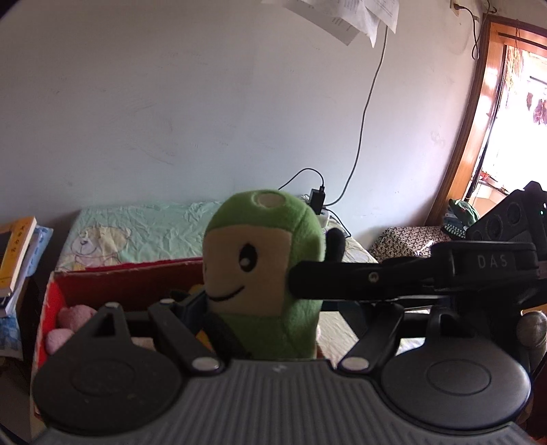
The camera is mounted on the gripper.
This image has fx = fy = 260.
**distance the green plush toy located at 263,274 and the red cardboard box located at 130,284
Tell me briefly.**
25.6cm

**distance point 209,34 and the pink plush located at 74,317
Tell me briefly.**
64.8cm

**distance point 269,341 and point 365,116
Tell me briefly.**
90.2cm

**distance point 296,405 and point 453,285
Tell me briefly.**
6.9cm

**distance point 98,359 and point 258,20
Tell me briefly.**
73.9cm

